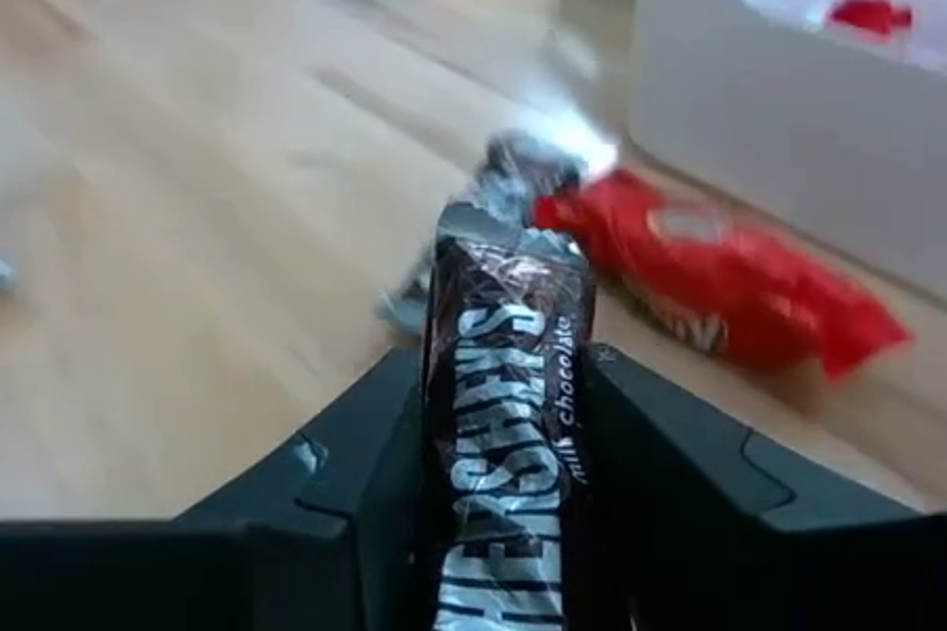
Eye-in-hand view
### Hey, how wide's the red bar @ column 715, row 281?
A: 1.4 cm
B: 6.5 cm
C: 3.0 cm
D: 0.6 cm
C

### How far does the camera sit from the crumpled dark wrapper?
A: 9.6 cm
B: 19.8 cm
B

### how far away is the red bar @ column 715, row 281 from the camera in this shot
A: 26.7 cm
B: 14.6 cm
B

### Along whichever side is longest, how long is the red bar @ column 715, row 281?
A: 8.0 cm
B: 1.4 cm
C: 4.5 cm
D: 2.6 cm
A

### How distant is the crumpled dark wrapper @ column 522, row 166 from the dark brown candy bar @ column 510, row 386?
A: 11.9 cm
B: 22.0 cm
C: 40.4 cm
A

